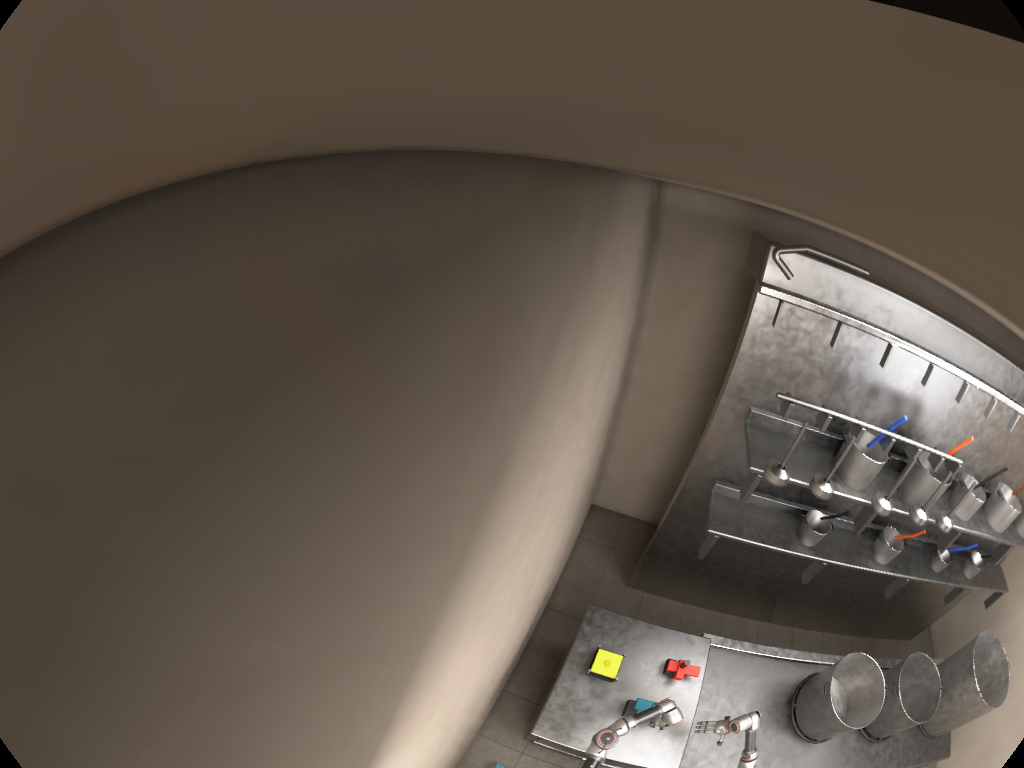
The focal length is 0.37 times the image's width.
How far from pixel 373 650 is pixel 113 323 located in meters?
0.40

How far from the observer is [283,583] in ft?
0.64

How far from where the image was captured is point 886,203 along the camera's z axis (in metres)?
0.04

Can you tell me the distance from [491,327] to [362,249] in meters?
0.20

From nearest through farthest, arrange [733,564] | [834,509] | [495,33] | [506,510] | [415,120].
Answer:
[495,33] < [415,120] < [506,510] < [834,509] < [733,564]

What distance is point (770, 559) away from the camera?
2.00 metres

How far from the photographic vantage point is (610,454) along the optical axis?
127.51 inches

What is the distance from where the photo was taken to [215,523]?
0.14 meters

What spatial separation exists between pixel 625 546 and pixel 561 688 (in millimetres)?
1913

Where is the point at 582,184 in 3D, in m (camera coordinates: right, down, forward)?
(0.114, -0.324, 0.543)

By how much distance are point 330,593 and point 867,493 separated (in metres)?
2.11

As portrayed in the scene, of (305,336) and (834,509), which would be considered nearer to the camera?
(305,336)

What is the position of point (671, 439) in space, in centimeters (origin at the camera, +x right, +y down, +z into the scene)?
(131.6, 45.8, 288.4)

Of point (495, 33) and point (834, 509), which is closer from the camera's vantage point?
point (495, 33)

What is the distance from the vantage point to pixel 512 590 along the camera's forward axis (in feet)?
3.25

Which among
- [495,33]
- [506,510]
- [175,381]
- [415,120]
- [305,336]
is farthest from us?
[506,510]

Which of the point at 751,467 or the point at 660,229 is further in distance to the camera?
the point at 660,229

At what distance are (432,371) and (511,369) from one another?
0.18 meters

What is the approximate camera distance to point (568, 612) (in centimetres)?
264.7

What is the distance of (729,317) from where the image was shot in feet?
7.29

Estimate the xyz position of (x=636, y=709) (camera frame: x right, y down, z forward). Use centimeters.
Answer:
(61.8, 161.5, 129.4)

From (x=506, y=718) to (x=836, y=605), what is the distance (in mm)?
2782

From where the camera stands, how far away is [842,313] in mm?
987
